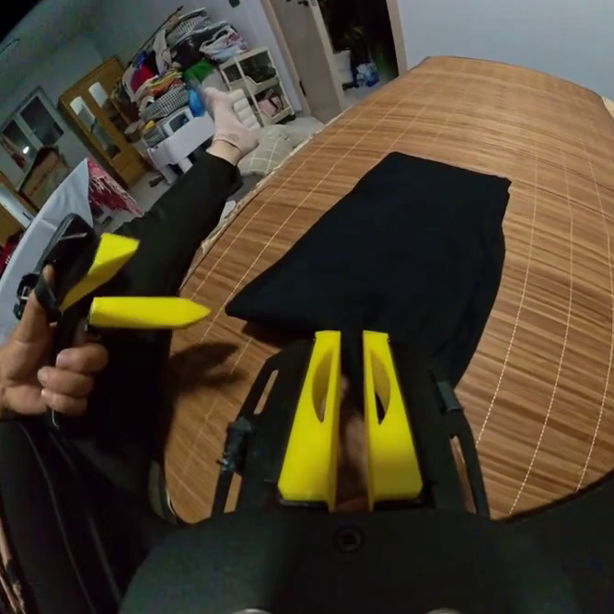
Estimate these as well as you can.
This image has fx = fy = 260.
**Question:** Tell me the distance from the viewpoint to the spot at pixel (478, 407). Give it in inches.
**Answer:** about 6.8 inches

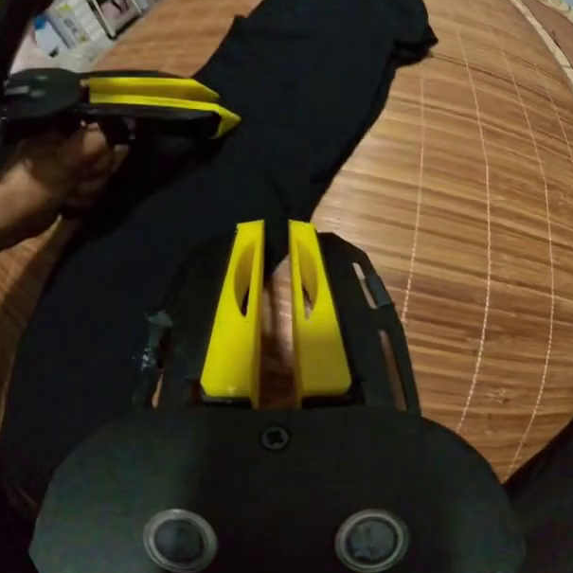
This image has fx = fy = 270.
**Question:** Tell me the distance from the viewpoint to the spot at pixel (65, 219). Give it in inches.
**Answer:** about 7.6 inches

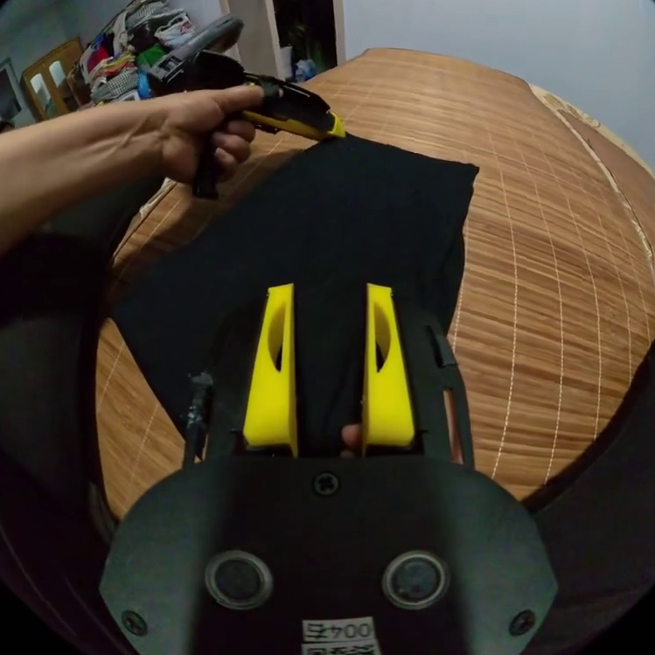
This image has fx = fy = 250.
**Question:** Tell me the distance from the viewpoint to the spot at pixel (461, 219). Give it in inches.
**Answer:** about 8.0 inches

